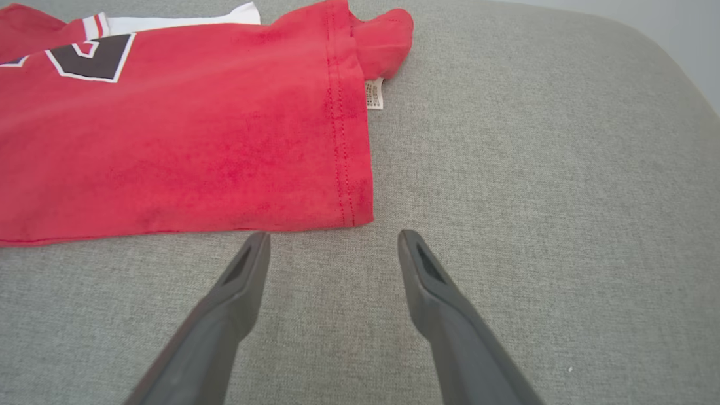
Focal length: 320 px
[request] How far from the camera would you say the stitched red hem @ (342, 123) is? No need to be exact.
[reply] 16 cm.
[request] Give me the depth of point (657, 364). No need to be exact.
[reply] 15 cm.
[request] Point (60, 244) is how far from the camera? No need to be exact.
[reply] 15 cm.
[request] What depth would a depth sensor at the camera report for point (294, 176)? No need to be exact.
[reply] 16 cm.
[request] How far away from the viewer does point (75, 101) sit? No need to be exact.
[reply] 17 cm.
